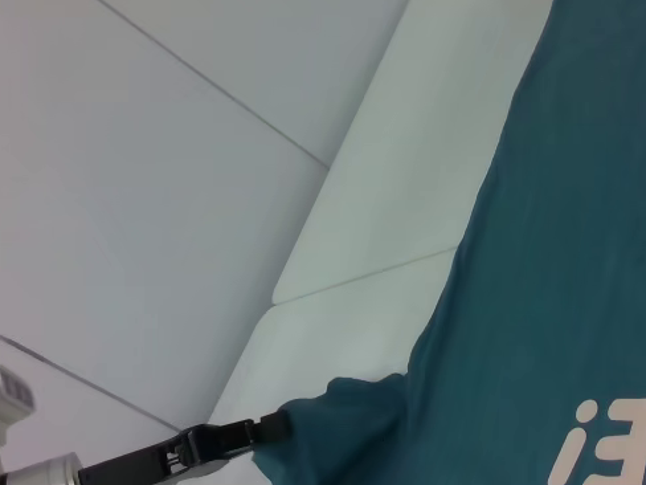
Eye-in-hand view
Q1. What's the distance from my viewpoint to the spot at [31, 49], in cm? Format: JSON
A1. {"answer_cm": 91.0}

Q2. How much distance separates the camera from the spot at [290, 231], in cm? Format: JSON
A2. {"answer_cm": 102.3}

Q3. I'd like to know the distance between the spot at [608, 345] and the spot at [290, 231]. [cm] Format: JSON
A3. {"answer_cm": 62.7}

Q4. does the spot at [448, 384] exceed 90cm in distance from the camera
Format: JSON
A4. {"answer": false}

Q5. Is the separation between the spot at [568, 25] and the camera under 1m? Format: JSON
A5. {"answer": true}

